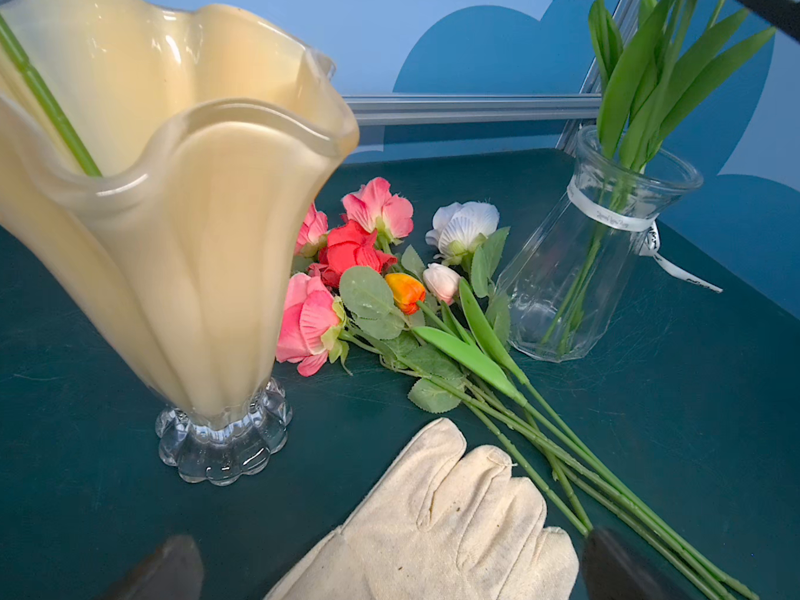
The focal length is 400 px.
Input: Q: in the gripper's own frame, how should the end effector translate to align with the cloth glove? Use cm.
Output: Approximately 3.2 centimetres to the right and 15.5 centimetres down.
Input: Quick one: lateral offset from the jaws to the orange tulip near [409, 292]? Use cm.
Output: About 1.5 centimetres to the right.
Input: What's the distance from my viewpoint to the orange tulip near [409, 292]? Use cm.
Output: Looks like 35.7 centimetres.
Input: Looking at this photo, what's the depth of the cloth glove? Use cm.
Output: The camera is 24.9 centimetres from the cloth glove.
